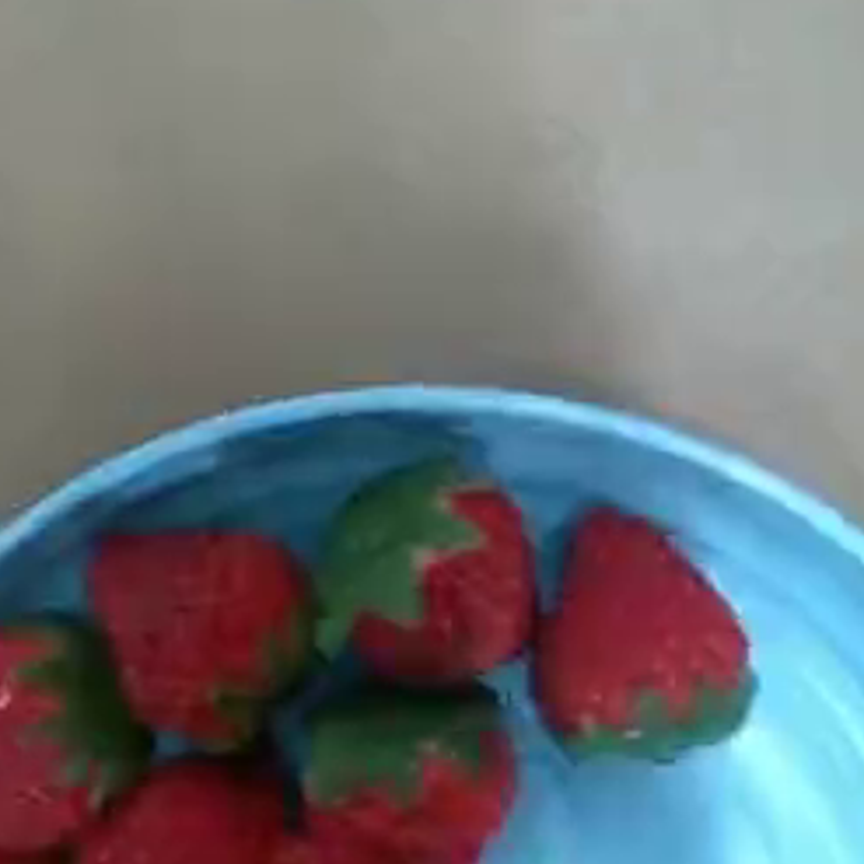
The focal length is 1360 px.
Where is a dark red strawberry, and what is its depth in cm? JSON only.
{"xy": [641, 648], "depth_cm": 18.1}
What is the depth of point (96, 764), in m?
0.188
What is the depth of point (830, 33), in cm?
19.6
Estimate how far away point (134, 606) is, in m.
0.188
